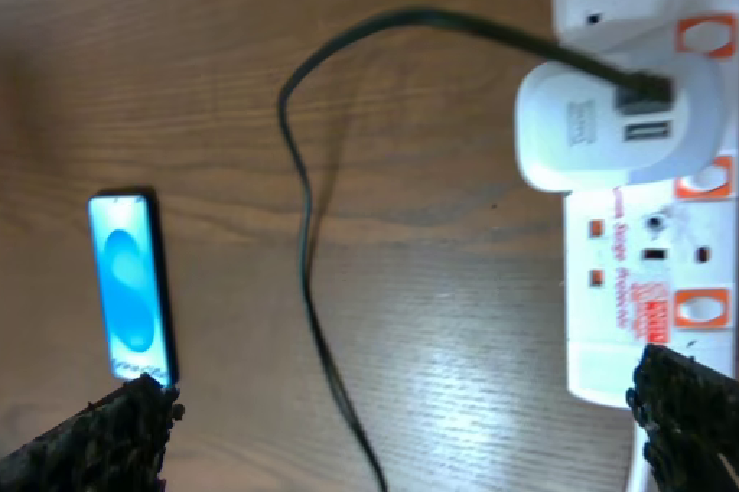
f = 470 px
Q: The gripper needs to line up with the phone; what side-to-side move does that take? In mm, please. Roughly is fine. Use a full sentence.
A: The lateral shift required before the jaws line up with the phone is 205 millimetres to the left.
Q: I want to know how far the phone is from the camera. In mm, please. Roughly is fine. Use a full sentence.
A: The picture puts the phone at a depth of 364 millimetres.
